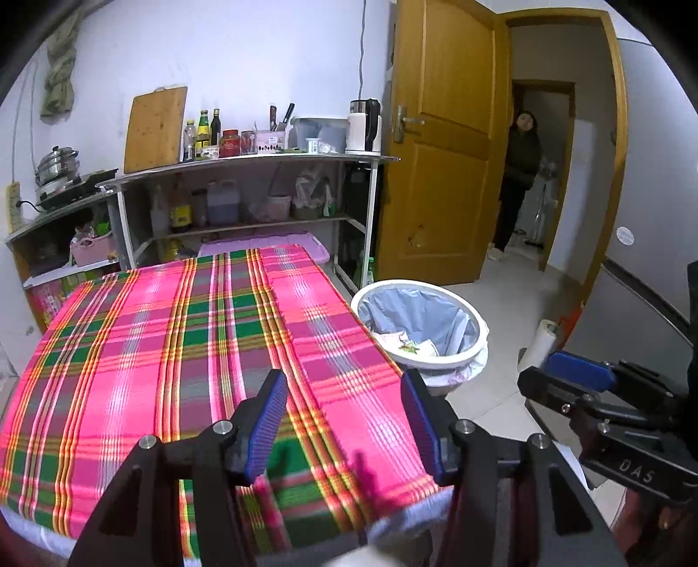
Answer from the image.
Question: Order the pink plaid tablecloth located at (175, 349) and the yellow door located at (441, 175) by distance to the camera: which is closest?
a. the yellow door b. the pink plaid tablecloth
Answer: b.

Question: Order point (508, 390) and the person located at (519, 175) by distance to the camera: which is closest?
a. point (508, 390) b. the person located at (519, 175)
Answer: a.

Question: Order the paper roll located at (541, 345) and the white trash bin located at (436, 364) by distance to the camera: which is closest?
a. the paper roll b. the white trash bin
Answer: b.

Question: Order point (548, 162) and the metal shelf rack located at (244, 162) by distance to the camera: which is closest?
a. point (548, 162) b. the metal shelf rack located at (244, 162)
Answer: b.

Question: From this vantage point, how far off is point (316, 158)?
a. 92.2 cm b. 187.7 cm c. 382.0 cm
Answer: a.

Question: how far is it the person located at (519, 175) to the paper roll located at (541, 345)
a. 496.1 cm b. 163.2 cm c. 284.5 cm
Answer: b.

